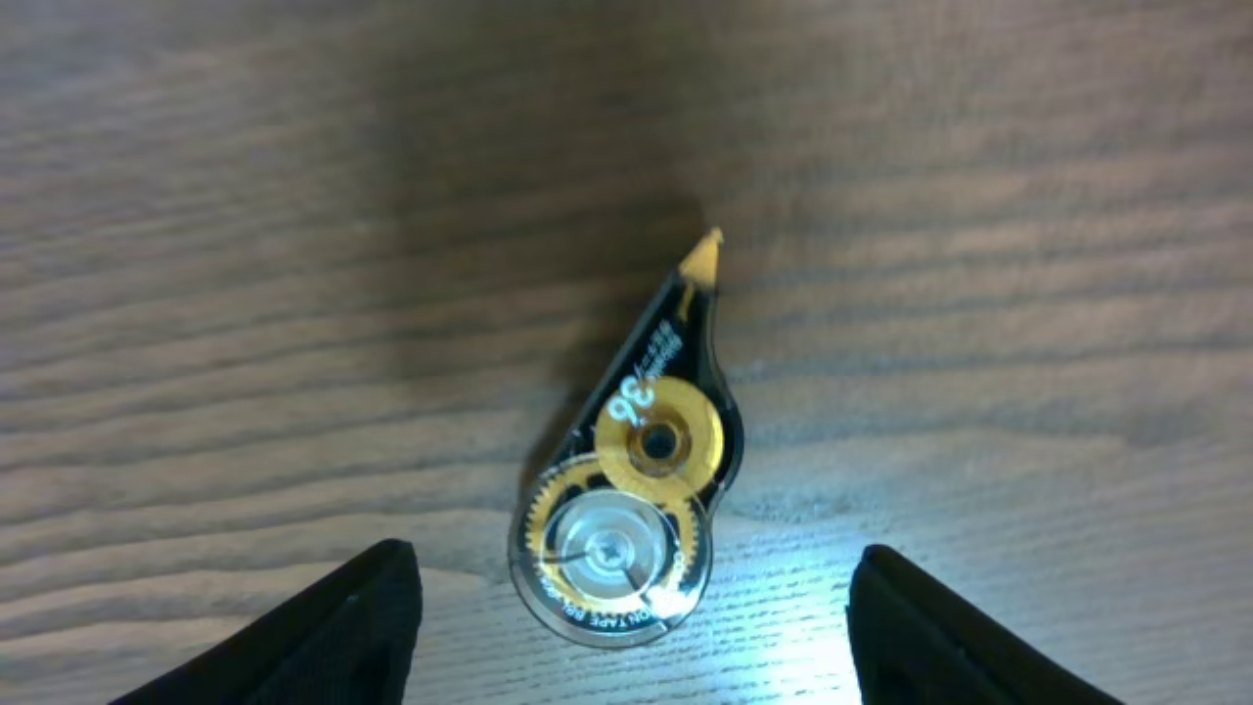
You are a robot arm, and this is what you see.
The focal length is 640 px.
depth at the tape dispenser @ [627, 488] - 14 centimetres
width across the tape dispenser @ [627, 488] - 4 centimetres
